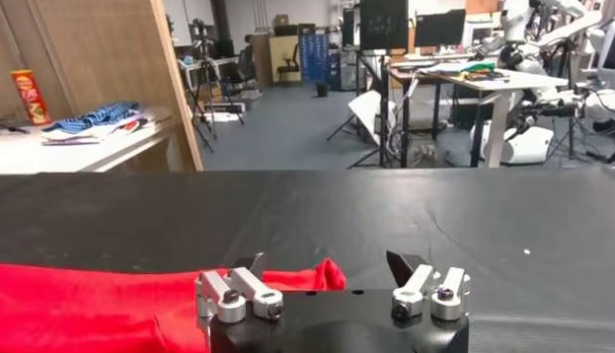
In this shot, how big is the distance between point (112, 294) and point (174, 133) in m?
1.032

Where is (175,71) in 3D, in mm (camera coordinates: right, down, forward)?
(-420, -334, 1041)

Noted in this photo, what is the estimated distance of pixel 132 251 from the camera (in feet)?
1.416

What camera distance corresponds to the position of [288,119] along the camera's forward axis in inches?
171.46

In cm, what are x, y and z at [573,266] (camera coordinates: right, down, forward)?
(28.4, 9.6, 33.7)

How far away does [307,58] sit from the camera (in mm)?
6767

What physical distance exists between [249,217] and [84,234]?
0.247 m

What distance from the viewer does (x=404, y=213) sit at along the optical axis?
463 millimetres

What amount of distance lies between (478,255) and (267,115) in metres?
4.435

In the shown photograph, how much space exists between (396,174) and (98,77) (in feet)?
4.677

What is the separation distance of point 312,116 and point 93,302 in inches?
165.75

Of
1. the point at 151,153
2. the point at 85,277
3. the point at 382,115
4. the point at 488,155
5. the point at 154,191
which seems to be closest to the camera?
the point at 85,277

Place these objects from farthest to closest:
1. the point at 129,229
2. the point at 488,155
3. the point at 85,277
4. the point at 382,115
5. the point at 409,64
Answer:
the point at 409,64 → the point at 382,115 → the point at 488,155 → the point at 129,229 → the point at 85,277

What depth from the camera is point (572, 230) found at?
1.290 ft

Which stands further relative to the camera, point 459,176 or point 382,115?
point 382,115

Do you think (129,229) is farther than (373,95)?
No

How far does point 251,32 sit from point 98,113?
6.274 metres

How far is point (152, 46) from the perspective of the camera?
1402mm

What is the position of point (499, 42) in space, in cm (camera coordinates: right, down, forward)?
(148.6, -103.6, 249.8)

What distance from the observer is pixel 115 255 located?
0.428m

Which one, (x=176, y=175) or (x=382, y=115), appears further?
(x=382, y=115)

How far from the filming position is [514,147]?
2350 mm

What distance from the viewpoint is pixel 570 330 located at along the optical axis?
270 mm
